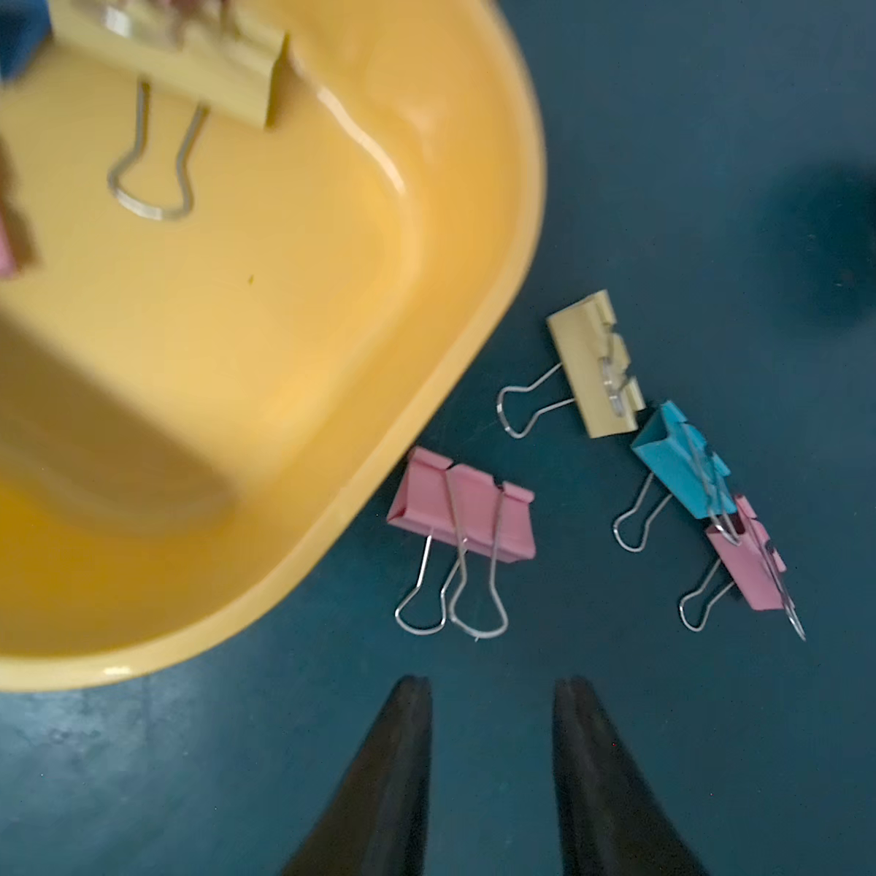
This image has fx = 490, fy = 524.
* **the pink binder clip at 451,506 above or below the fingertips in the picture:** above
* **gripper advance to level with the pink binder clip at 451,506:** 3.4 in
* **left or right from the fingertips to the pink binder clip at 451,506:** left
